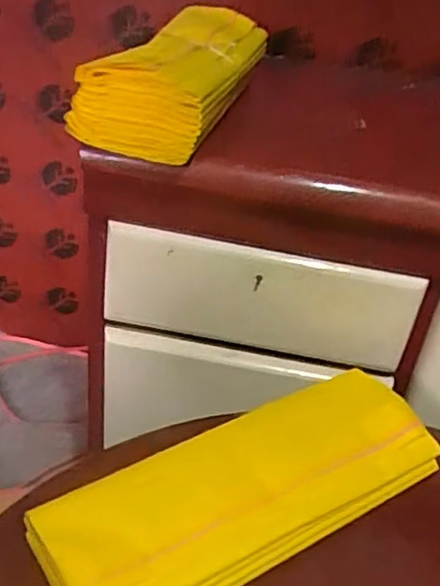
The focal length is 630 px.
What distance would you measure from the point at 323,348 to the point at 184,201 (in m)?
0.231

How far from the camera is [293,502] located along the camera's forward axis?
0.515 meters

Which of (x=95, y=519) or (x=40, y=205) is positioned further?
(x=40, y=205)

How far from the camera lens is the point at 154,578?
1.428 feet

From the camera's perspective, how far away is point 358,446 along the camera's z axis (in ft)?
1.880

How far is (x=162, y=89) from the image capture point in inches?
21.23

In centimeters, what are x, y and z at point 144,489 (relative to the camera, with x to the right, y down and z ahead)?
(-5.9, 15.3, 48.5)

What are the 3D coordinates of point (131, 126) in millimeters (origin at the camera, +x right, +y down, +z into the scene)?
(-81, -152, 566)

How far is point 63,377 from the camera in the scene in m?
1.384

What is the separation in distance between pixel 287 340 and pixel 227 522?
0.873 ft

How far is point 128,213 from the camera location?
0.640 meters

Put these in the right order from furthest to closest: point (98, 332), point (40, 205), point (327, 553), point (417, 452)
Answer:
point (98, 332) → point (40, 205) → point (417, 452) → point (327, 553)

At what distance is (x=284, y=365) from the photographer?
28.78 inches

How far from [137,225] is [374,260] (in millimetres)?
243

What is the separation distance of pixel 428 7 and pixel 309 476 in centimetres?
78.9

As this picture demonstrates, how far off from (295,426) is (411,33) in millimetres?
776

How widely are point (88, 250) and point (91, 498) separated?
85.1 centimetres

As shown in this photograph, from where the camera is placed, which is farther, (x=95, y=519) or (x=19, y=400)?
(x=19, y=400)

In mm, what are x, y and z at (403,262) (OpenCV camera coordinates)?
(181, -30, 629)

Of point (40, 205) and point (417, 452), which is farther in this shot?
point (40, 205)

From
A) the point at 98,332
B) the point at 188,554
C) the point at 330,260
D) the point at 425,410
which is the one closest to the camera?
the point at 188,554

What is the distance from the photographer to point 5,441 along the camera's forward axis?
1192mm

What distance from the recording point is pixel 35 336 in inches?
56.16
